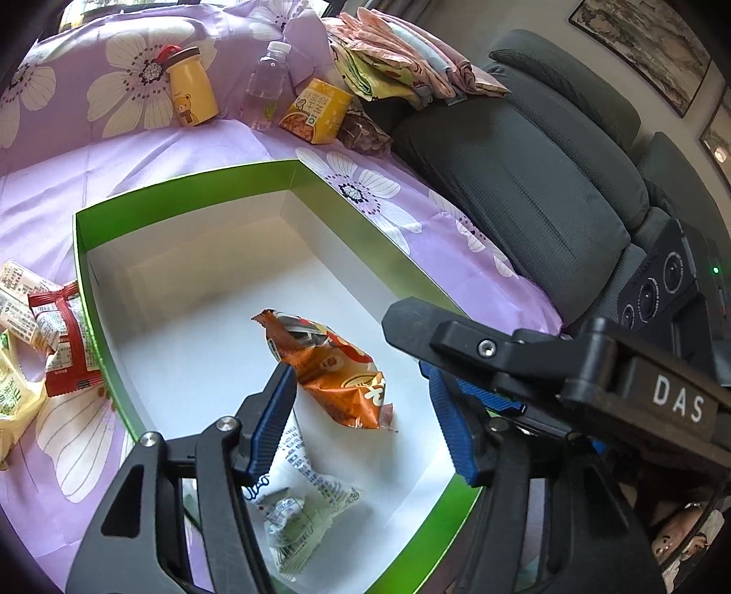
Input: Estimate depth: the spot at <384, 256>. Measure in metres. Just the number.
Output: 0.223
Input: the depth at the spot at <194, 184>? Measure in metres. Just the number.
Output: 0.170
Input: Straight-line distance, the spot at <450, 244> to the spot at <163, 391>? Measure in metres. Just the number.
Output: 0.456
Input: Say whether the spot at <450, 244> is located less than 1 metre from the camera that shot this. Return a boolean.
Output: True
